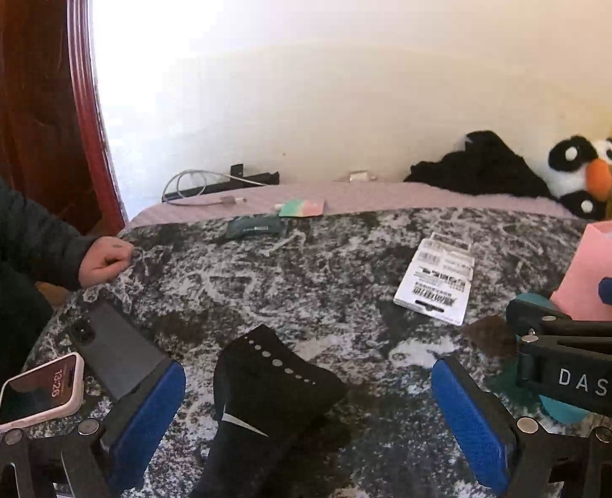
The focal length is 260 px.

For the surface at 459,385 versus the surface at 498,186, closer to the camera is the surface at 459,385.
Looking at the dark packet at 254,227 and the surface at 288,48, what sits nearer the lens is the dark packet at 254,227.
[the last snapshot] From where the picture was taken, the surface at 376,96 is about 594 mm away.
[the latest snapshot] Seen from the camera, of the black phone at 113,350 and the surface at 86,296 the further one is the surface at 86,296.
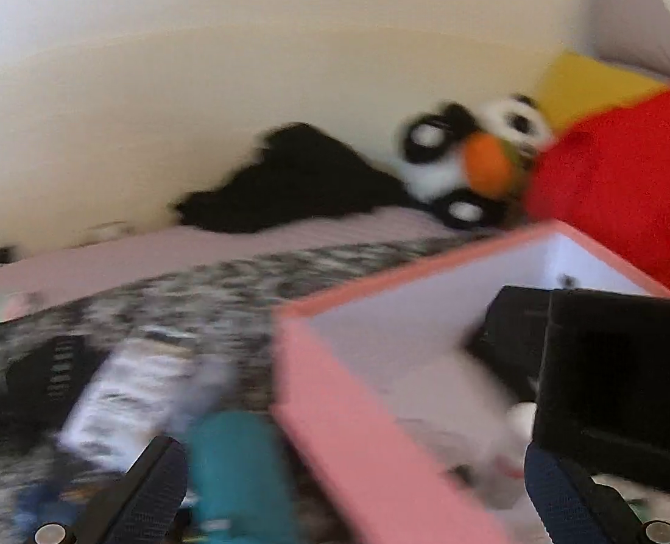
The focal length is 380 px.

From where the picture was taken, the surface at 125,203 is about 665 mm away.
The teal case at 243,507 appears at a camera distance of 247 mm.
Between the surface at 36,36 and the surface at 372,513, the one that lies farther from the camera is the surface at 36,36.
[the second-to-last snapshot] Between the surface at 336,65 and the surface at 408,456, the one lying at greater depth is the surface at 336,65.
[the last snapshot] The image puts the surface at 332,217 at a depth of 667 mm.
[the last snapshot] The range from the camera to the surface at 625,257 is 469 mm.
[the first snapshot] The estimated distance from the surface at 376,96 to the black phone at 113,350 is 670 mm.
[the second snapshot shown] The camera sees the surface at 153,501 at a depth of 83 mm.
